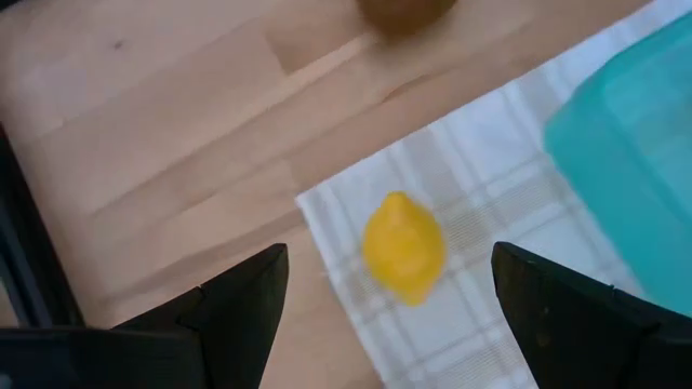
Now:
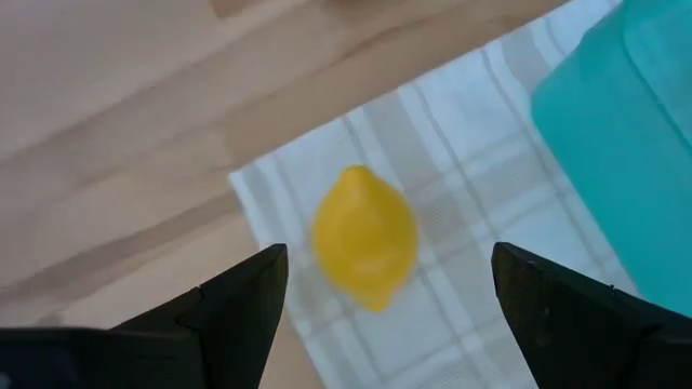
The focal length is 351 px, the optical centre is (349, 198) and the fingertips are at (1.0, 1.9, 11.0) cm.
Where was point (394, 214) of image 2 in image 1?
[425, 229]
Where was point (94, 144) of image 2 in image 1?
[194, 174]
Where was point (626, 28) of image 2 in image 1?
[605, 83]
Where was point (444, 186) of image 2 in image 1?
[469, 204]
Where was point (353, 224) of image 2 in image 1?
[394, 238]
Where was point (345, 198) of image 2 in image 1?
[387, 217]
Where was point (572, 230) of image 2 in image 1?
[583, 239]
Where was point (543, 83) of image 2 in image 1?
[553, 117]
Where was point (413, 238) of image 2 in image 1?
[442, 247]
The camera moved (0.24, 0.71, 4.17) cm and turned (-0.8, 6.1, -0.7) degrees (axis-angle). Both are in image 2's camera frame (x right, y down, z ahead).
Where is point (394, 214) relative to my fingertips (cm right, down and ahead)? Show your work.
Match in image 1: (425, 229)
Lens distortion: small
Corrected for the turn = (425, 229) rotated by (0.8, -6.1, 0.7) degrees = (386, 224)
Parallax in y = 224 - 214 = 10 px
Pixels from centre = 224 - 198 = 26 px
Depth = (focal length * move down - pixels from centre * move ahead) / parallax = (351 * 0.71 - 26 * 4.17) / 10 = (249.21 - 108.42) / 10 = 140.79 / 10 = 14.1 cm
Right of the camera = (x - centre x) * depth / focal length = (394 - 349) * 14.1 / 351 = 1.8 cm
Down from the camera = (y - centre y) * depth / focal length = (214 - 198) * 14.1 / 351 = 0.6 cm
From the fingertips = (right, down, depth) - fingertips = (1.8, 0.6, 14.1) - (1.0, 1.9, 11.0) = (0.8, -1.3, 3.1) cm
Between the fingers? no
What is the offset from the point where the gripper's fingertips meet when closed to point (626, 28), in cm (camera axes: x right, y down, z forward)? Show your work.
Match in image 1: (605, 83)
Lens distortion: small
Corrected for the turn = (605, 83) rotated by (0.8, -6.1, 0.7) degrees = (554, 88)
Parallax in x = 554 - 626 = -72 px
Pixels from centre = 554 - 349 = 205 px
Depth = (focal length * move right - pixels from centre * move ahead) / parallax = (351 * 0.24 - 205 * 4.17) / (-72) = (84.24 - 854.85) / (-72) = -770.61 / (-72) = 10.7 cm
Right of the camera ≈ 8.6 cm
Down from the camera ≈ -5.2 cm
From the fingertips = (right, down, depth) - fingertips = (8.6, -5.2, 10.7) - (1.0, 1.9, 11.0) = (7.6, -7.1, -0.3) cm
Between the fingers? no
